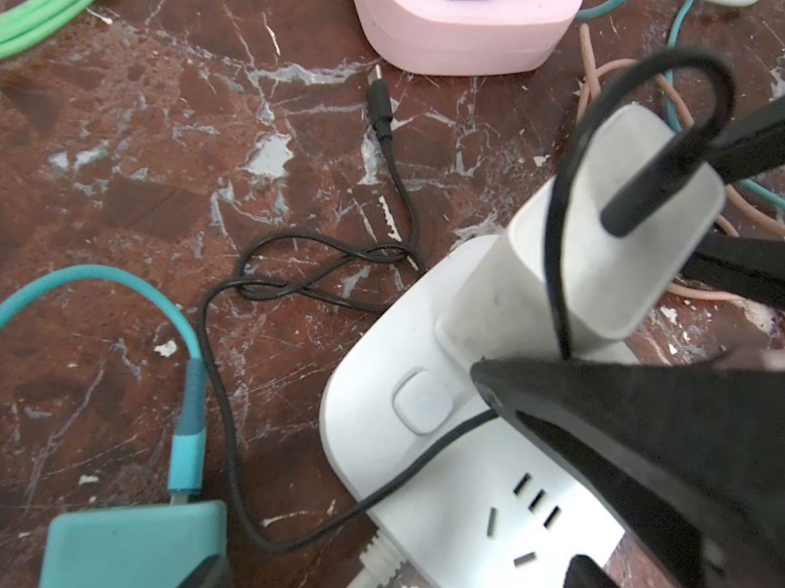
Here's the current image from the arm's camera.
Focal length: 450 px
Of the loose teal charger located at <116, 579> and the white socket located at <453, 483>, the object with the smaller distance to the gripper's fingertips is the white socket.
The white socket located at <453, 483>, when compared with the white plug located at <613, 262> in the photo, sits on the left.
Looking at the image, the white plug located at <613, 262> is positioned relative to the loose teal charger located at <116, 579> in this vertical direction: up.
